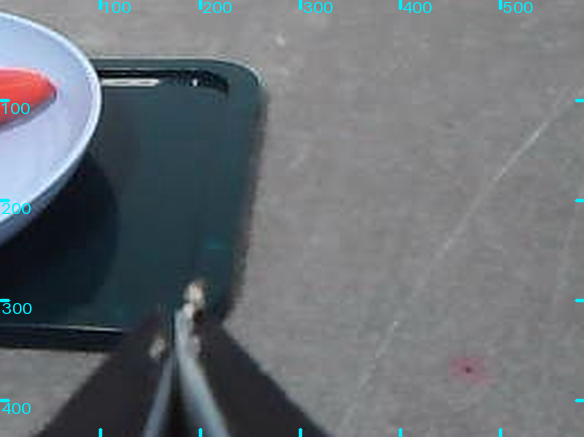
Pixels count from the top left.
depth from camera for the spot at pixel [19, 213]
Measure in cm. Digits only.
30.1
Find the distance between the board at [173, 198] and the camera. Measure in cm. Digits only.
35.3
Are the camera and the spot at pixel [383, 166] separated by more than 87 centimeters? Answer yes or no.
No.
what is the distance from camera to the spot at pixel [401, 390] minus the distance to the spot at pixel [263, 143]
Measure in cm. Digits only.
-9.6
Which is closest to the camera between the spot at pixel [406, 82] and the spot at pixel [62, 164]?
spot at pixel [62, 164]
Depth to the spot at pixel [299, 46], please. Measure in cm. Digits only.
45.0
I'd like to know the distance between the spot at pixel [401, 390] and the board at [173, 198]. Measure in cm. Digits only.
10.8
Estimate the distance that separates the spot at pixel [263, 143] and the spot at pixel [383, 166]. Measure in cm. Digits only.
4.6
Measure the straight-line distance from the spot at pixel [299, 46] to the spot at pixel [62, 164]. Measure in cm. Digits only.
16.6
